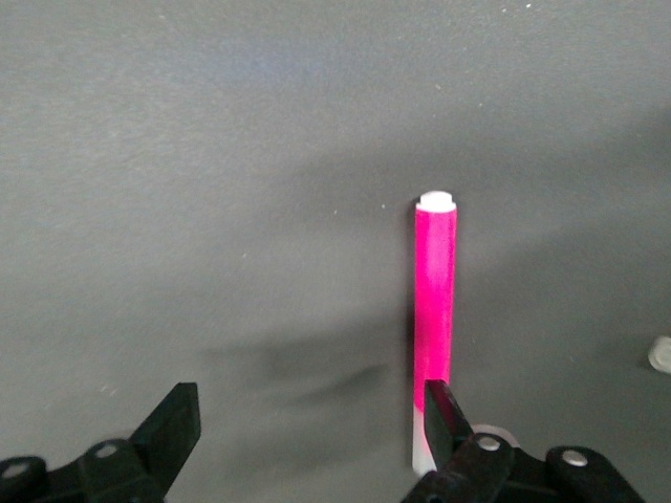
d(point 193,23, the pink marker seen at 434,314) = 144 millimeters
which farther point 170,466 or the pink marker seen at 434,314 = the pink marker seen at 434,314
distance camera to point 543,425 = 195 millimeters
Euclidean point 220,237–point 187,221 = 15 millimeters
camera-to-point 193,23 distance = 145 millimeters
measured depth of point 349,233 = 167 millimeters
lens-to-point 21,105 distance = 150 millimeters
